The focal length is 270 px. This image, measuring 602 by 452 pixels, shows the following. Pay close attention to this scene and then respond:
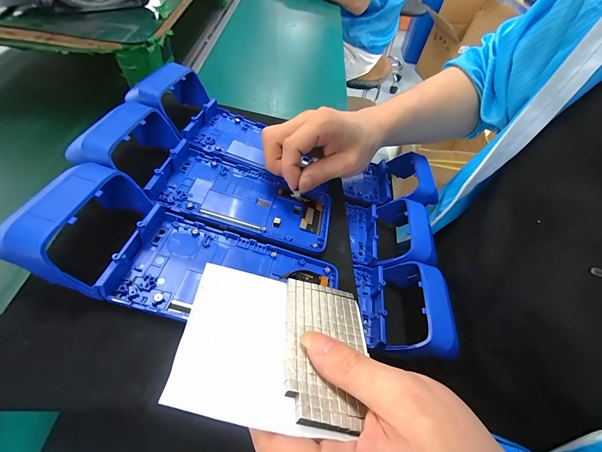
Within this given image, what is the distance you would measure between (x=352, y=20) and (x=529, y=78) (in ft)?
3.125

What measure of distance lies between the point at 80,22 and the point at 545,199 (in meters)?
0.567

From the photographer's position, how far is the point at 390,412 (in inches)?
5.04

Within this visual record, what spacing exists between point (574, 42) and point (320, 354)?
0.913ft

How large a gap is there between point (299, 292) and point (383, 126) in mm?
199

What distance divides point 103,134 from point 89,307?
0.132 meters

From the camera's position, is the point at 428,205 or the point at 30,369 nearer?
the point at 30,369

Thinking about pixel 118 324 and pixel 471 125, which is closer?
pixel 118 324

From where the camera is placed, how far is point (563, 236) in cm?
16.1

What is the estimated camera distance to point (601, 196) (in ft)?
0.492

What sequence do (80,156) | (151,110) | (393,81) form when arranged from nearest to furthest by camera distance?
(80,156), (151,110), (393,81)

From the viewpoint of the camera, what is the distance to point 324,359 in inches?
5.98

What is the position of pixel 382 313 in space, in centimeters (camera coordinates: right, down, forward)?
(7.3, 7.8, 24.1)

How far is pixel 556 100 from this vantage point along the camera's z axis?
0.570ft

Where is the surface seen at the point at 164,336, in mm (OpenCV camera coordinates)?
(-93, 76, 184)

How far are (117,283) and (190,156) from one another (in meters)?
0.148

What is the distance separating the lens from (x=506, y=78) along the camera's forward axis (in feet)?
0.952

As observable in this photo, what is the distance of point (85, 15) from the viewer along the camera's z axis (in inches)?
15.09

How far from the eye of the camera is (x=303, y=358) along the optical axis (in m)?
0.159

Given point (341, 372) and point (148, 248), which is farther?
point (148, 248)

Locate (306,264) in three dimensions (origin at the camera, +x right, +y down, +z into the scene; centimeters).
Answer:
(0.5, 3.4, 24.3)

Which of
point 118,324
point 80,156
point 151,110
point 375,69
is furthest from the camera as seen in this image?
point 375,69

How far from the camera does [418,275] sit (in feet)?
0.904
